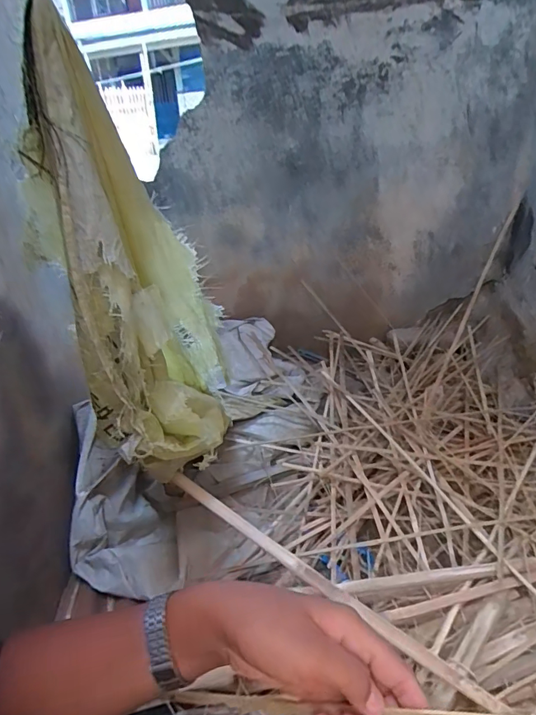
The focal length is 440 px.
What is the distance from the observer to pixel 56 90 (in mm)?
442

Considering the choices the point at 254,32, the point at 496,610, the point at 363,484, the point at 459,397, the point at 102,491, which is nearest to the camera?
the point at 496,610

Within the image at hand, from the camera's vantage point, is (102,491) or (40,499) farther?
(102,491)

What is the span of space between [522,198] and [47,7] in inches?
50.66

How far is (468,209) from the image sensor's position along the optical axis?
133.2 cm

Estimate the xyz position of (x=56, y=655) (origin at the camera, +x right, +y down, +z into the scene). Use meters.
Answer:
(-0.158, 0.222, 0.328)

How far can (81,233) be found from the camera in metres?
0.486

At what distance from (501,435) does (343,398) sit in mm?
385

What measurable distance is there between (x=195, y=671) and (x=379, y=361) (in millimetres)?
1178

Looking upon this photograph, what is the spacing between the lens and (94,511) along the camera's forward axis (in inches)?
32.35

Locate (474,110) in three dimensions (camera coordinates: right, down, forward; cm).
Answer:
(55.4, -66.2, 118.7)

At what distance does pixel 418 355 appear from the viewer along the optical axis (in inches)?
52.74

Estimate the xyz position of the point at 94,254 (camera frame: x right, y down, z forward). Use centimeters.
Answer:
(-18.9, -11.3, 47.8)

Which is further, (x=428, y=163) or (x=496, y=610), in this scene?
(x=428, y=163)

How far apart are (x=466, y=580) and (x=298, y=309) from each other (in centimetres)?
90.5

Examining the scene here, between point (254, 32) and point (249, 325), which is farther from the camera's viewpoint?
point (249, 325)

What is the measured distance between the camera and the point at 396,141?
1.221 meters

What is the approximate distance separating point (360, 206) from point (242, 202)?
354 mm

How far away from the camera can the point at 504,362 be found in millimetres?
1464

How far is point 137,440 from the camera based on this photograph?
60.8cm

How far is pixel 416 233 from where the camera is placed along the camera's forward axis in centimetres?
135.4

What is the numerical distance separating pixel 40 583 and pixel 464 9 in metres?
1.509

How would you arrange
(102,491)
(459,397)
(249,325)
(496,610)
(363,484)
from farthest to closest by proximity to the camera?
(249,325) → (459,397) → (363,484) → (102,491) → (496,610)
